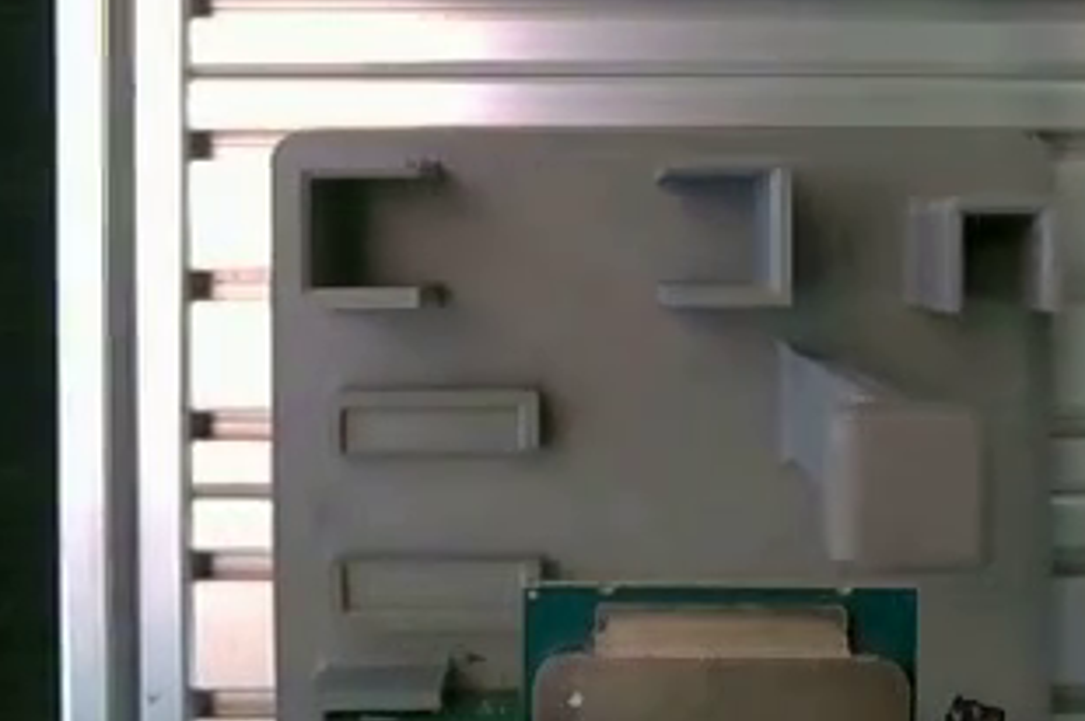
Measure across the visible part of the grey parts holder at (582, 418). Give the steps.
Physical span ≈ 21.6 cm
Opposite edges: (274, 495), (1048, 489)
Apparent span = √((1048 - 274)² + (495 - 489)²) = 774 px
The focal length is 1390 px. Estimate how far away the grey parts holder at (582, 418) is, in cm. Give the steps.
Depth = focal length · physical span / apparent span = 1390 · 21.6 / 774 = 38.8 cm
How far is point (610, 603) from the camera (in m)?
0.167
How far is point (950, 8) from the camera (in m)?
0.392
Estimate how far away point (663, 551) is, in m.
0.387
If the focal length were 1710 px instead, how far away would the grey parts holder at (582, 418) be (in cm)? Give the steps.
Depth = focal length · physical span / apparent span = 1710 · 21.6 / 774 = 47.7 cm
